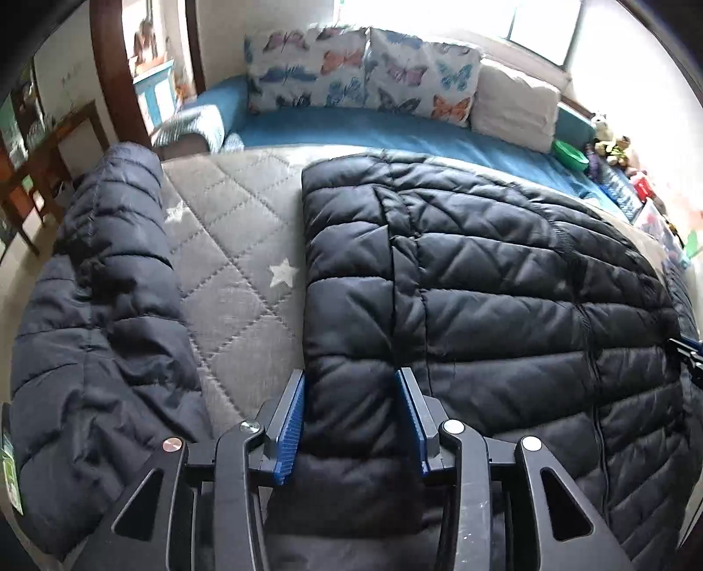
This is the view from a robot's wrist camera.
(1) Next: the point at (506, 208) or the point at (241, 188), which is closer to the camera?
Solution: The point at (506, 208).
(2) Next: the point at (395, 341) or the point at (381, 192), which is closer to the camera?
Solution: The point at (395, 341).
